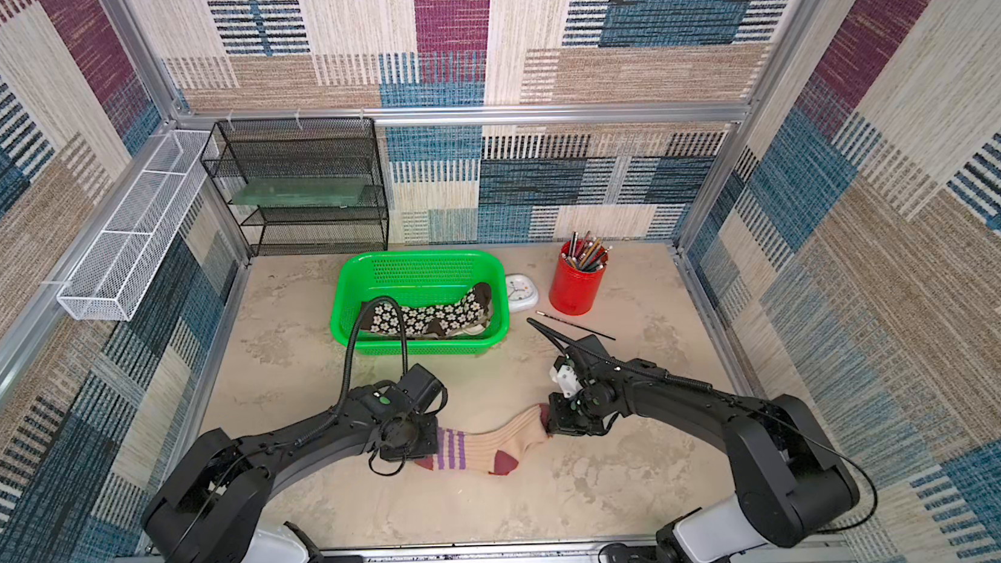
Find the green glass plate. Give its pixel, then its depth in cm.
(336, 190), 108.8 cm
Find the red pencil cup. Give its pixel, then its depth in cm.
(578, 272), 98.3 cm
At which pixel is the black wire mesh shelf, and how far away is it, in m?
(297, 182), 1.085 m
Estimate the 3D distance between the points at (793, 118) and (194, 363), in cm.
132.8
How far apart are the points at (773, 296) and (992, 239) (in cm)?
39.2
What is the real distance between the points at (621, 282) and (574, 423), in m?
0.47
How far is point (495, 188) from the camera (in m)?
1.14
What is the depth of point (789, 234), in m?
0.89
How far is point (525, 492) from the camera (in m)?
0.84
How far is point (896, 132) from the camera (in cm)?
66.8
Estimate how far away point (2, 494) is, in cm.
58.3
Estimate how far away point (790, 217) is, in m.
0.88
